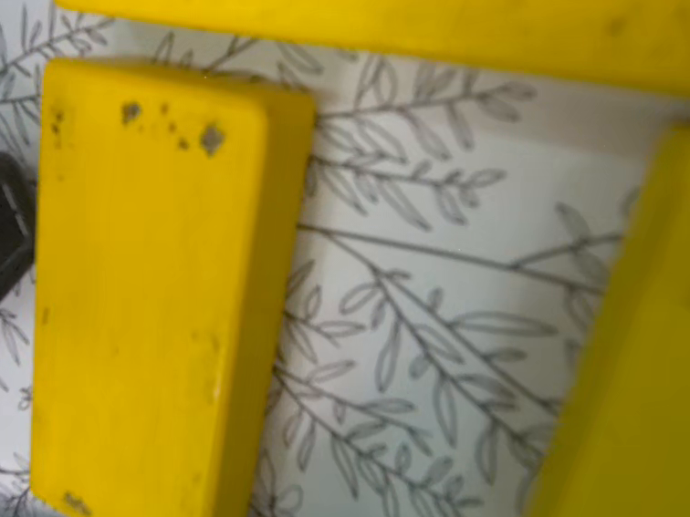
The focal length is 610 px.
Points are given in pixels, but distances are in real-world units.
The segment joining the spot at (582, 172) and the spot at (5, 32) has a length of 7.8 cm.
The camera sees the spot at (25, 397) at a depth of 10.0 cm.
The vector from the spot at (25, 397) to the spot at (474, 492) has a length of 7.3 cm.
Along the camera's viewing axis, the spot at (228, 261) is 6.5 cm out.
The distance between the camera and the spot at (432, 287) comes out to 7.5 cm.
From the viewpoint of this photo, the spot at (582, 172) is 6.9 cm away.
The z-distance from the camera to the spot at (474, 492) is 8.0 cm.
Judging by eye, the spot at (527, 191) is 7.0 cm from the camera.
